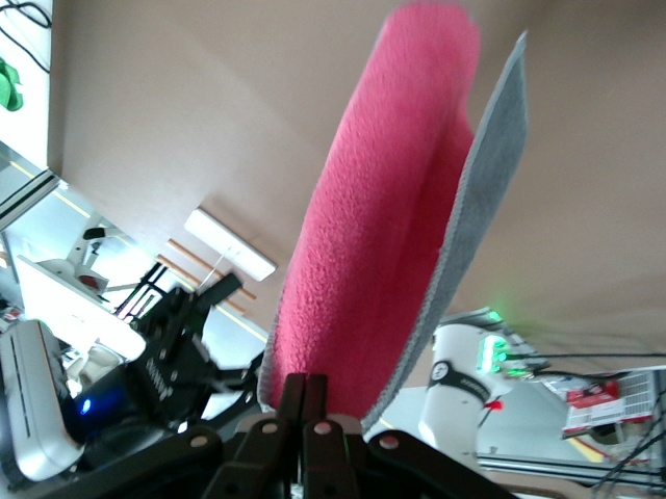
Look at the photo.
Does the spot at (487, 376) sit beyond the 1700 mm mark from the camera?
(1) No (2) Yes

1

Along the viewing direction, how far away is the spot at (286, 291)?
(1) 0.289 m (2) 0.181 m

2

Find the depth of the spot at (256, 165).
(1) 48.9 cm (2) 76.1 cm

2

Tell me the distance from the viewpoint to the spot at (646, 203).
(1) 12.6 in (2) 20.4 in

2

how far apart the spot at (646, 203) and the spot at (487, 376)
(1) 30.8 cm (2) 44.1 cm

2

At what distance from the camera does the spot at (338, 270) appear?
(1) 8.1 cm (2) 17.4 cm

2

